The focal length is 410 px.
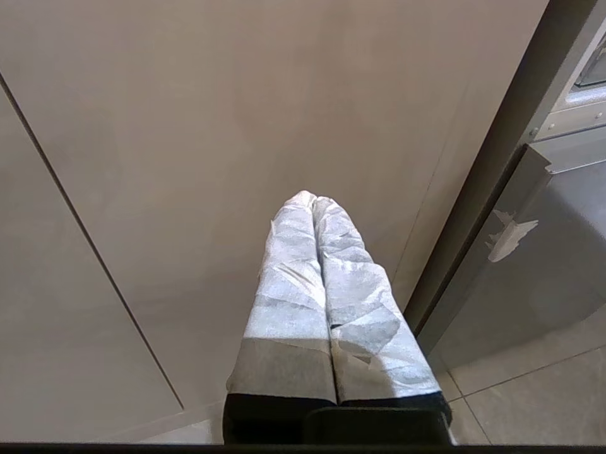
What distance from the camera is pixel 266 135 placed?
45.5 cm

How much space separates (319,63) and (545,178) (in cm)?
42.9

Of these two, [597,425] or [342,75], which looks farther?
[597,425]

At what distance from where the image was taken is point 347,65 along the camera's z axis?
433mm

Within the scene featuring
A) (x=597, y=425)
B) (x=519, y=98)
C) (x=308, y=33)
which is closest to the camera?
(x=308, y=33)

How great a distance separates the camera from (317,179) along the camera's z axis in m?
0.539

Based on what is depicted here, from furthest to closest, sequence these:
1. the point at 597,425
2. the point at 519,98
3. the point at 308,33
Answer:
the point at 597,425 > the point at 519,98 > the point at 308,33

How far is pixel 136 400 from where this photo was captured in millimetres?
789

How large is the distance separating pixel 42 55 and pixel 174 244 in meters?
0.267

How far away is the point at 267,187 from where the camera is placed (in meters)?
0.513

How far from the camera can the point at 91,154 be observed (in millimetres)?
386

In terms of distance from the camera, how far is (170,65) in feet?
1.177

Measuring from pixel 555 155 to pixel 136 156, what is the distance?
1.978 feet

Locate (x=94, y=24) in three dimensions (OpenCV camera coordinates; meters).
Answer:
(-0.164, -0.159, 0.311)

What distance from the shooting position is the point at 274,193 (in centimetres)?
52.4

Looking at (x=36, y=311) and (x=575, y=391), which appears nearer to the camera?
(x=36, y=311)

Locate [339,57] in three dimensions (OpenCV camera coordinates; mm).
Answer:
(36, -173, 421)

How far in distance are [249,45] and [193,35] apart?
0.169ft

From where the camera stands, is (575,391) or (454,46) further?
(575,391)

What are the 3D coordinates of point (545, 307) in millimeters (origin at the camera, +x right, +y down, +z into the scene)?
(574, 192, 1006)

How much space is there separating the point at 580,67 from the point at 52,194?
69.1 cm

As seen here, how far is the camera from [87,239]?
0.460 m

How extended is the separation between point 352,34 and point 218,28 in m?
0.137
